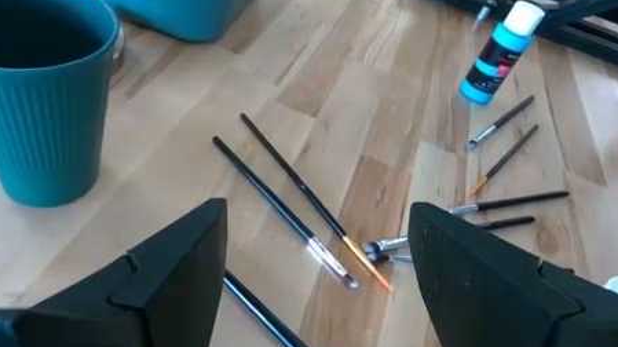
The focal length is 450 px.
Going sideways from the right border of the picture to the dark teal cup, would the path cross the blue paint bottle @ (505, 46)'s horizontal position?
Yes
If this photo is mirrored horizontally, which side of the blue paint bottle @ (505, 46) will the dark teal cup be on, right or left?
Right
